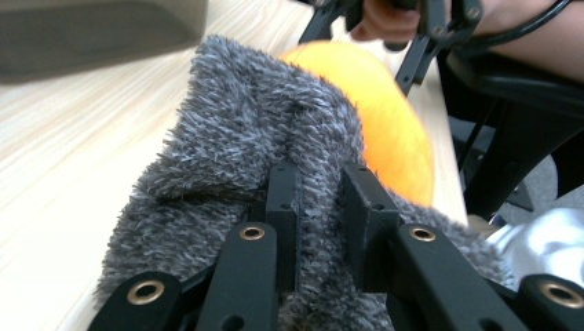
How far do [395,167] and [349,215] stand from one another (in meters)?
0.054

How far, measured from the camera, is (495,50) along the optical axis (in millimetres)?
327

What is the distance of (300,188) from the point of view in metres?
0.093

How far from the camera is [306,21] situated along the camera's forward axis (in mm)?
436

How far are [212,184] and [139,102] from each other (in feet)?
0.644

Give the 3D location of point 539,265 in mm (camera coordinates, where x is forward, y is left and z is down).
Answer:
(281, -234, 94)

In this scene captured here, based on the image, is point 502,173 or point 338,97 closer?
point 338,97

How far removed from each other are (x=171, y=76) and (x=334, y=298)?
26.1 centimetres

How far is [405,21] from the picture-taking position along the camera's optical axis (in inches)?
9.58

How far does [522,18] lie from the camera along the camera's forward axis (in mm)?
282

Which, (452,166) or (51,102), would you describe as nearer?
(51,102)

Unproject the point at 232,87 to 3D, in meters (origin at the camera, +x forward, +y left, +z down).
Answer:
(0.093, 0.019, -0.024)

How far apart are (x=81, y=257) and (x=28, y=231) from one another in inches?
1.34

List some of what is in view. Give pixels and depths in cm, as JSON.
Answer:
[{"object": "cloth", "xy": [255, 131], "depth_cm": 9.5}]

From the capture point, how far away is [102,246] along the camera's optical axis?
165 millimetres

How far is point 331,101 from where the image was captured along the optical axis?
9.6cm

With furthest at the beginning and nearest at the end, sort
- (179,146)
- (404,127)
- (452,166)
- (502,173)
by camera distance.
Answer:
(502,173)
(452,166)
(404,127)
(179,146)

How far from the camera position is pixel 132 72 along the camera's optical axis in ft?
0.889
